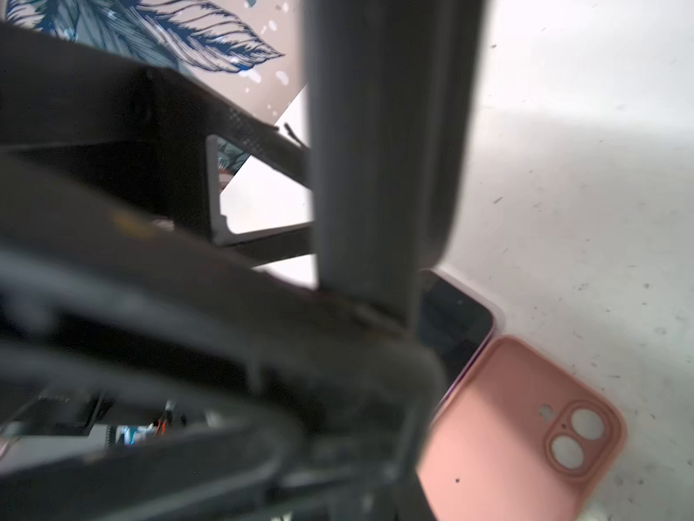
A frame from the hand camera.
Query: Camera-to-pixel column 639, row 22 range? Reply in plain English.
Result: Depth: 8.9 inches.
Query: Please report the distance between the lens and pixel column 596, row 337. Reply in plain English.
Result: 6.4 inches or so.
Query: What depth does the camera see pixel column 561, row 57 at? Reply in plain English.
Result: Pixel column 561, row 57 sits about 10.0 inches away.
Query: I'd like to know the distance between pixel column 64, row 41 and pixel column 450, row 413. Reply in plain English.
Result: ~8.8 inches
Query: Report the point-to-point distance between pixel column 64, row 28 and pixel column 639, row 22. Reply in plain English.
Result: roughly 25.5 inches
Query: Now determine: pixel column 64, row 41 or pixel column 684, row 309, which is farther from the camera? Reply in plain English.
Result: Pixel column 684, row 309 lies farther out.
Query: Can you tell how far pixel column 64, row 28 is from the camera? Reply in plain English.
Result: Its depth is about 15.9 inches.
